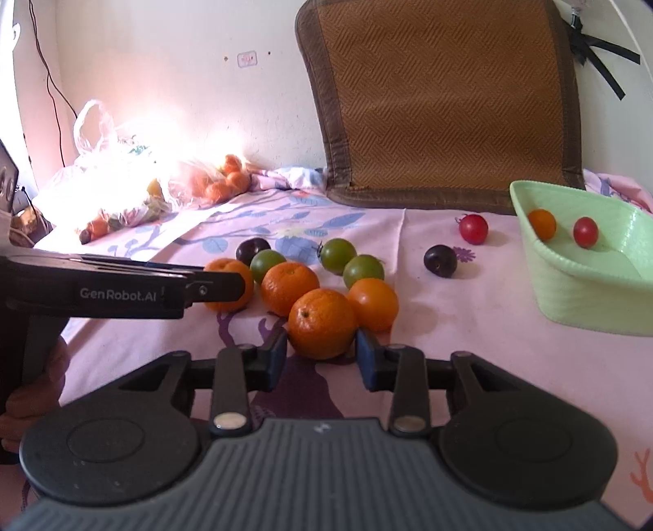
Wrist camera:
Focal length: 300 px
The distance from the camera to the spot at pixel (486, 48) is 0.270 meters.
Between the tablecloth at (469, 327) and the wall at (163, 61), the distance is 0.591 meters.
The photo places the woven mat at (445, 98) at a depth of 0.325 meters.
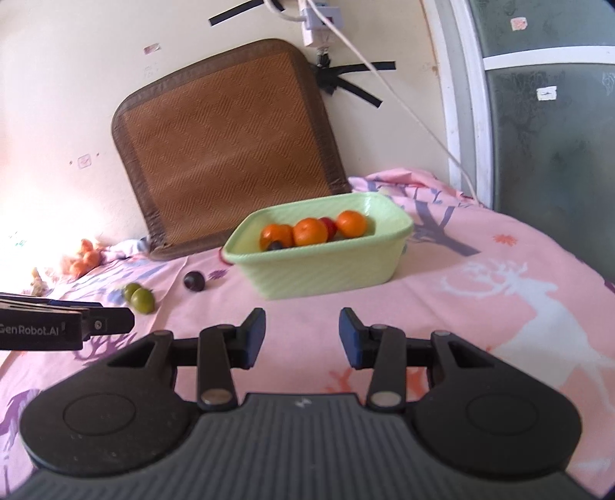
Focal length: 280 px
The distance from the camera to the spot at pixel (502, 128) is 0.369 meters.
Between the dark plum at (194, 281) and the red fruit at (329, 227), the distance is 0.166 meters.
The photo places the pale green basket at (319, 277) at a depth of 0.237 meters.
